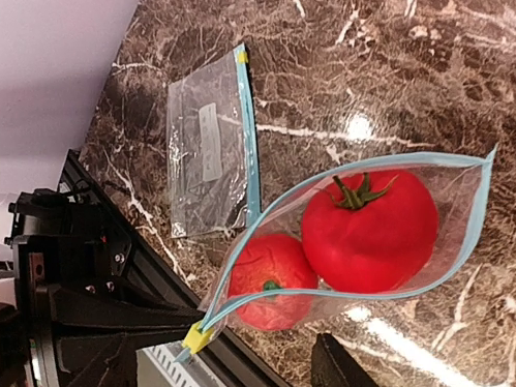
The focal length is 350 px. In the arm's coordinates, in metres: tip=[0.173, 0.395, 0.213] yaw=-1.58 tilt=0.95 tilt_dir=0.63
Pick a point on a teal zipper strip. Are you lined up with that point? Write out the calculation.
Teal zipper strip: at (240, 52)
Going straight down, the gripper lands at: (392, 292)
Offset right in the image ≈ -0.131 m
Offset up in the image ≈ 0.255 m
Image right, in the arm's axes = (cos(yaw), sin(yaw)) = (cos(-1.58), sin(-1.58)) = (-0.009, -1.000)
Image up, in the arm's axes = (-sin(yaw), cos(yaw)) = (1.000, -0.009)
Move = offset right * image right + offset up * image up = -0.131 * (-0.009, -1.000) + 0.255 * (1.000, -0.009) = (0.256, 0.129) m
Goal = tip + move = (0.173, 0.395) + (0.256, 0.129) = (0.429, 0.524) m
Distance to move = sqrt(0.256^2 + 0.129^2) = 0.287 m
Lined up (within 0.02 m)? 0.287 >= 0.02, so no
